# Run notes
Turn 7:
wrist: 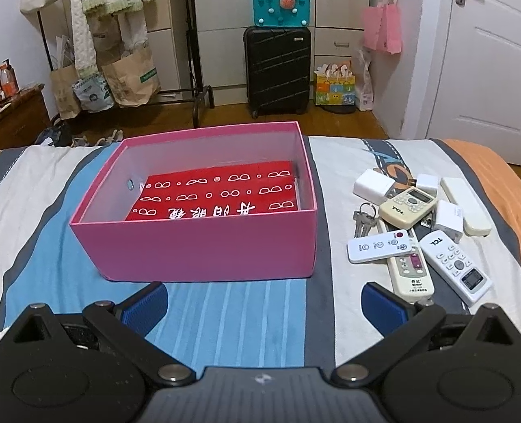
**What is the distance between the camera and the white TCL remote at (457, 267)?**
339 mm.

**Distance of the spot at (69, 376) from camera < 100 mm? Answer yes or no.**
Yes.

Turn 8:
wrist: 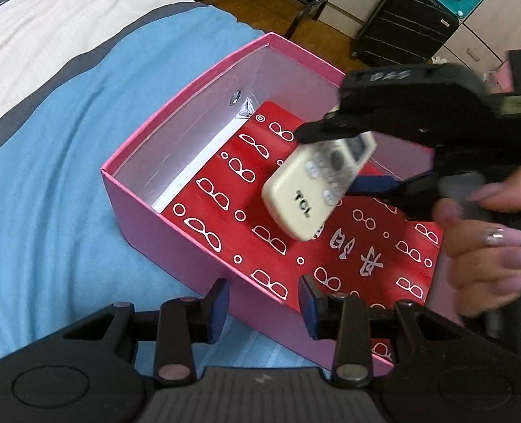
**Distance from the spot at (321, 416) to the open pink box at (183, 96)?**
190 mm.

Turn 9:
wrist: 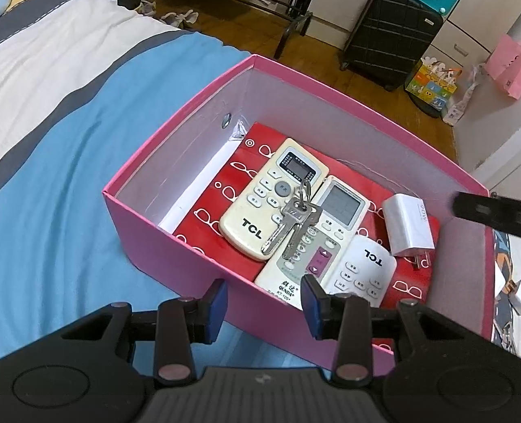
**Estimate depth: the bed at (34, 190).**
243 mm.

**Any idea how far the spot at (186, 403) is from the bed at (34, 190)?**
293 mm.

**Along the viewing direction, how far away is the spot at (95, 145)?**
289 mm.

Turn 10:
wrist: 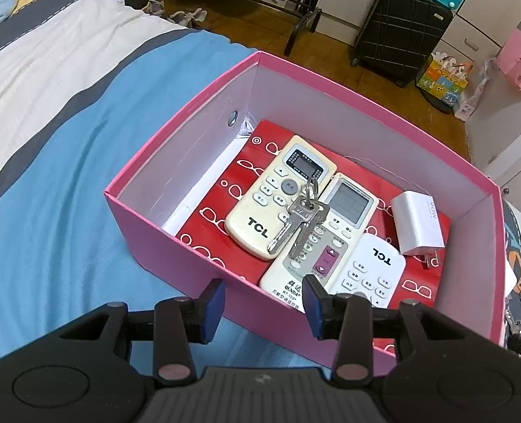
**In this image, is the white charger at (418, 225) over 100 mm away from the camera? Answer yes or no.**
Yes.

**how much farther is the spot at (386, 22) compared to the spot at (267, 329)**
914 mm.

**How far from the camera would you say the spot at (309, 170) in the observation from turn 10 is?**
283 mm.

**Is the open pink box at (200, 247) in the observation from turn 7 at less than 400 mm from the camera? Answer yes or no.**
Yes.

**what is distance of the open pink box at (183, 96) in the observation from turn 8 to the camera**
186 mm.

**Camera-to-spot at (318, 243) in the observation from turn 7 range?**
404 mm.

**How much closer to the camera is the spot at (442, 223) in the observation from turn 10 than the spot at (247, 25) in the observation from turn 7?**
1199 mm.

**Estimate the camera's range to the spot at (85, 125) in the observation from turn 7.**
1698 mm.

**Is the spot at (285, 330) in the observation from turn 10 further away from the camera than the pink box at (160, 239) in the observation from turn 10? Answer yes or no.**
Yes.

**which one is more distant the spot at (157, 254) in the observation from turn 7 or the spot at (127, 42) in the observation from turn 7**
The spot at (127, 42) in the observation from turn 7.

